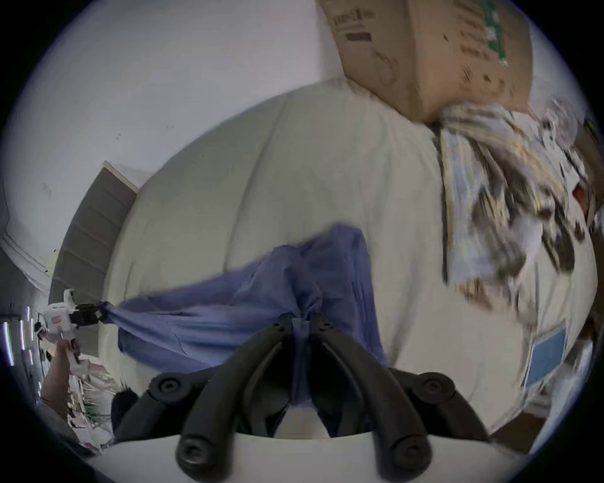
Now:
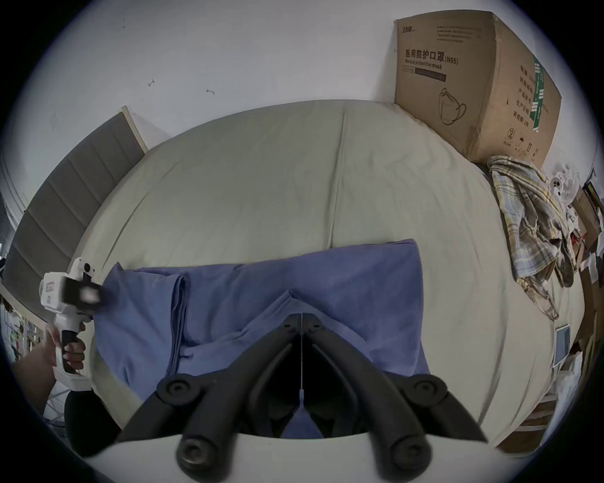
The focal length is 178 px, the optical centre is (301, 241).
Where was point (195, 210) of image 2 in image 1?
[170, 249]
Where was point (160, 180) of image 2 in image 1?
[149, 224]
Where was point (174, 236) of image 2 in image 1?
[162, 271]
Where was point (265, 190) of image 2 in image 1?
[205, 225]
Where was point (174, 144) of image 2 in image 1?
[156, 181]
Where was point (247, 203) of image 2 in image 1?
[195, 239]
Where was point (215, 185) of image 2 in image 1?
[179, 225]
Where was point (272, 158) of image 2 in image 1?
[212, 191]
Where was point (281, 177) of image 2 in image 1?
[215, 210]
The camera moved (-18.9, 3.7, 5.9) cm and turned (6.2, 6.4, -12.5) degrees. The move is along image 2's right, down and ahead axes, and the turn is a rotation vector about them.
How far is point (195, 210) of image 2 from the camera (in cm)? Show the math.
Same point in image 1: (170, 249)
Lens distortion: too large to triangulate
Depth by eye ~ 28.3 cm
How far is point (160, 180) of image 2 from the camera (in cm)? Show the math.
Same point in image 1: (149, 224)
Lens distortion: too large to triangulate
Depth by eye ~ 39.9 cm
